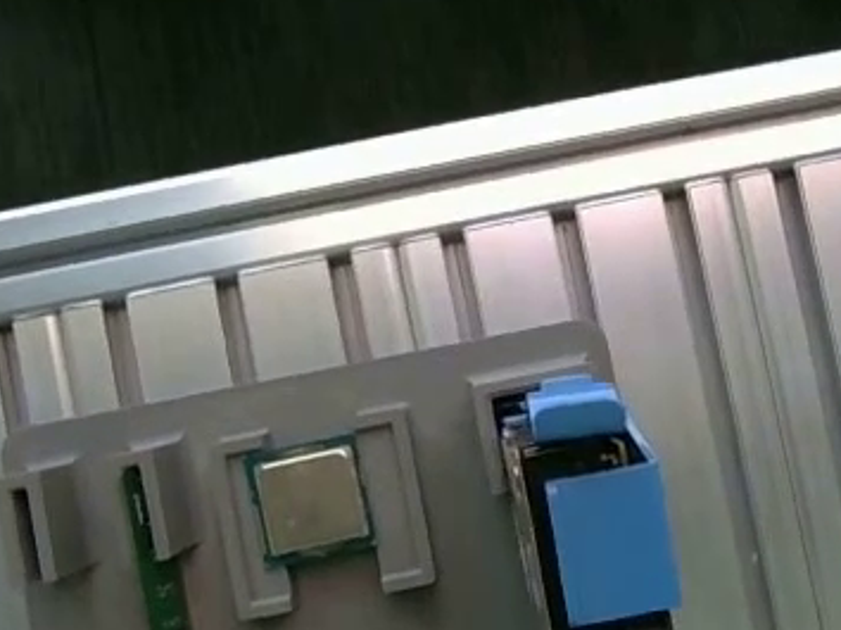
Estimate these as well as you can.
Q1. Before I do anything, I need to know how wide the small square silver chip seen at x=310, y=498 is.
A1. 33 millimetres

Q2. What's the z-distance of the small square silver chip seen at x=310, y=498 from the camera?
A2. 300 millimetres

